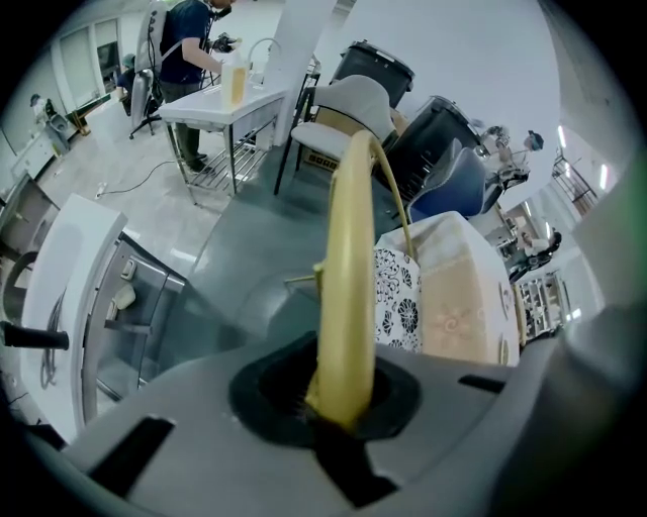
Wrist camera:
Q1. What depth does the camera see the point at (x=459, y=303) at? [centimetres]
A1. 28.9 cm.

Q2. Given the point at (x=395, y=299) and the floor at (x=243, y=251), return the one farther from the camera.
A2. The floor.

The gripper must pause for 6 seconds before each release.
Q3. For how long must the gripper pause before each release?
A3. The gripper must pause for 6 seconds before each release.

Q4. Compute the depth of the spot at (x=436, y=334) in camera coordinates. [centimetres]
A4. 33.5 cm.

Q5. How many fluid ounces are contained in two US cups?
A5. Two US cups contain 16 US fluid ounces.

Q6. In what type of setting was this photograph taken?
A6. An indoor workspace or laboratory

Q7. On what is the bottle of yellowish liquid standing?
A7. On a white table

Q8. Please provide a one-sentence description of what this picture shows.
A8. A fisheye view shows a yellow curved object in the foreground of a bright indoor workspace with chairs, tables, dark containers and several people in the background.

